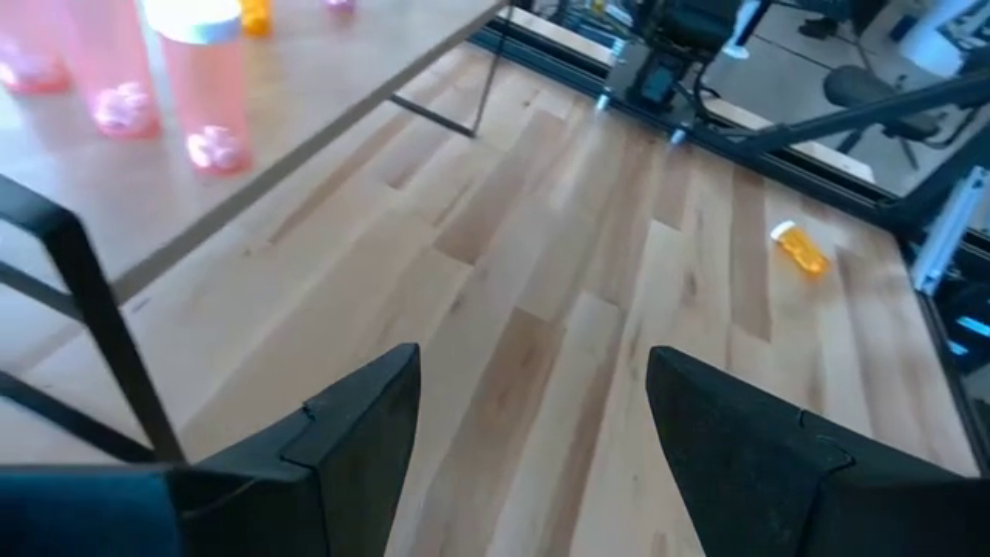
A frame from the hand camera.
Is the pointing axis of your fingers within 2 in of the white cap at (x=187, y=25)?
No
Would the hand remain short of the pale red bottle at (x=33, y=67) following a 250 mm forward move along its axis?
No
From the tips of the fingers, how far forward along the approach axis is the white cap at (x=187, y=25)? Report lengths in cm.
Close to 8.1 cm.
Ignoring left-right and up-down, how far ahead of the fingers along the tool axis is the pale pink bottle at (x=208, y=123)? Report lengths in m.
0.099 m in the pointing direction.
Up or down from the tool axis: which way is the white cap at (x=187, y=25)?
For pointing at the white cap at (x=187, y=25), the required vertical shift in the gripper's own frame is up.
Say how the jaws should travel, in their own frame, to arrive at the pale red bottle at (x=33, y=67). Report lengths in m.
The gripper should go 0.190 m left, 0.068 m up and 0.112 m forward.
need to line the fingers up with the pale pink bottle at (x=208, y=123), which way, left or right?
Should be left.
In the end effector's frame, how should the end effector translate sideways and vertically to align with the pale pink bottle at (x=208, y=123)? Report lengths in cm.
Go 11.9 cm left and 4.8 cm up.
